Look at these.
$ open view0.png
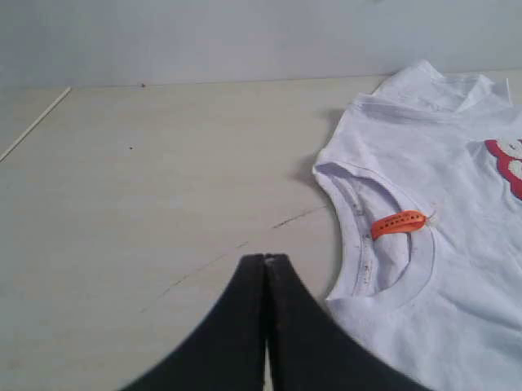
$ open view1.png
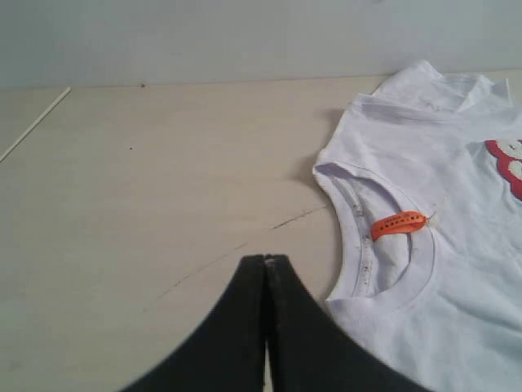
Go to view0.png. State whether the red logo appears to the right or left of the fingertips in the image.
Right.

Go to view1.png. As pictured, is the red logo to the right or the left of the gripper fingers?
Right.

